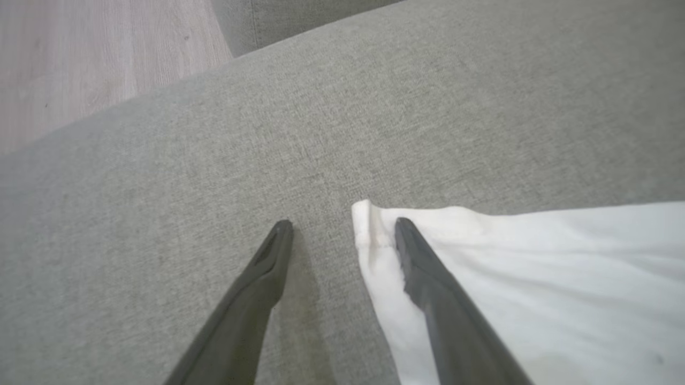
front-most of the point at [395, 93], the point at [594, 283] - The point at [594, 283].
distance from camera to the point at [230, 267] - 0.099 m.
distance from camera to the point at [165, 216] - 0.109 m.
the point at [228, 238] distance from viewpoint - 0.103 m.
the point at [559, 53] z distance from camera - 0.112 m.
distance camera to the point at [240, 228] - 0.103 m.
